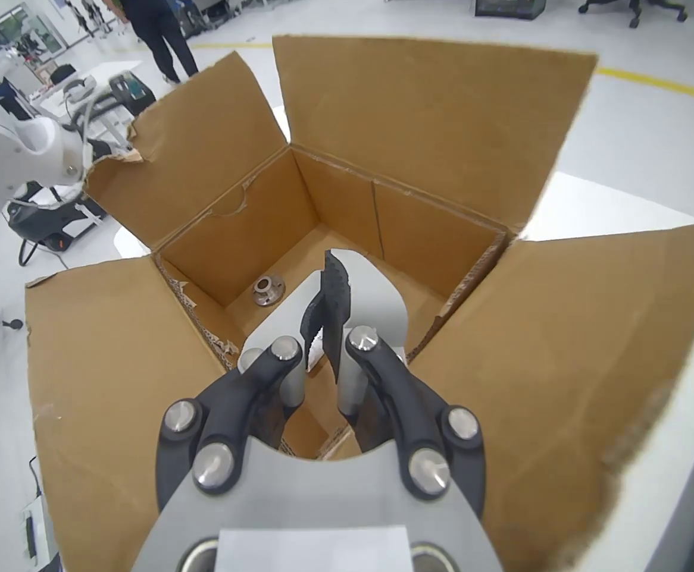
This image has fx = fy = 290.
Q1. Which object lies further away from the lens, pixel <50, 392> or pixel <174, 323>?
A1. Pixel <174, 323> is further.

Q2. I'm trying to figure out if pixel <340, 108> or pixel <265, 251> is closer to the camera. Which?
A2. I'd say pixel <340, 108>.

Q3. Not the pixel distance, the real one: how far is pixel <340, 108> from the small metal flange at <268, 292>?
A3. Around 26.7 centimetres.

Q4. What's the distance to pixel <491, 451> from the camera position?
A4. That's 12.9 centimetres.

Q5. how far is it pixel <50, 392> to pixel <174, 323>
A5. That's roughly 9.4 centimetres.

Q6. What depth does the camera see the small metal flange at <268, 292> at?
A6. It's 42.7 centimetres away.

